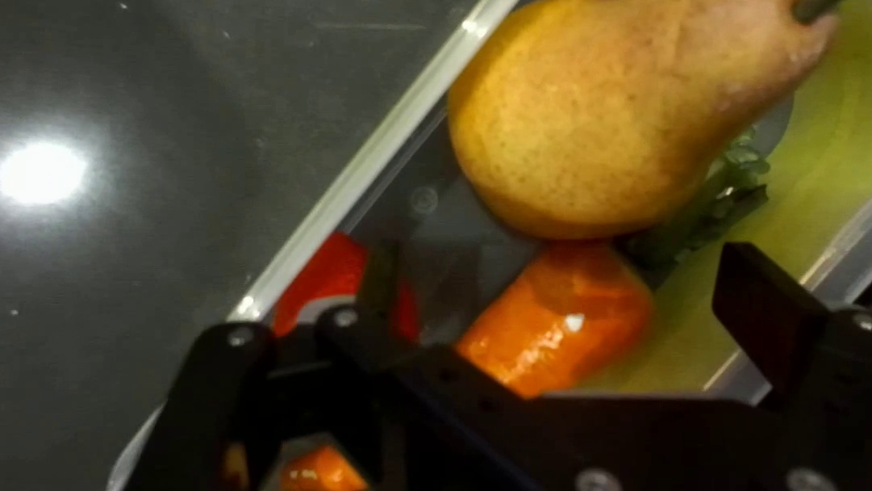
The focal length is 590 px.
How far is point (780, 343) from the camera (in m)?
0.131
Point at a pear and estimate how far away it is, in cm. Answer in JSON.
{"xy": [611, 88], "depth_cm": 11.5}
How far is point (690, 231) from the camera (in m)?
0.186
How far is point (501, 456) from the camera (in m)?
0.073
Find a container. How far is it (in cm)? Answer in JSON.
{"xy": [865, 146], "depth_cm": 16.8}
